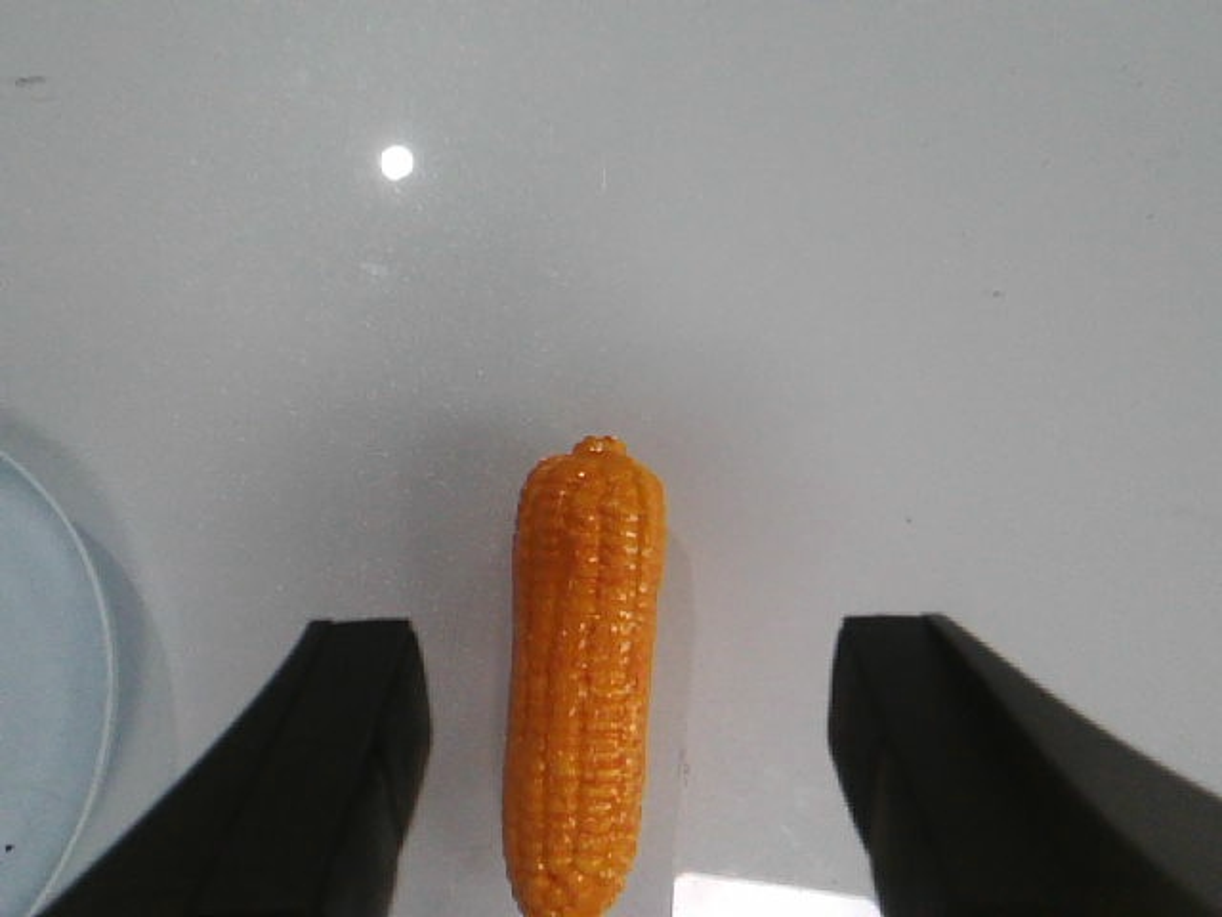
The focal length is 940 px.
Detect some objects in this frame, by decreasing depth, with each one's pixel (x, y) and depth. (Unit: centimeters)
light blue plate: [56, 642], 29.3 cm
orange toy corn cob: [589, 545], 25.6 cm

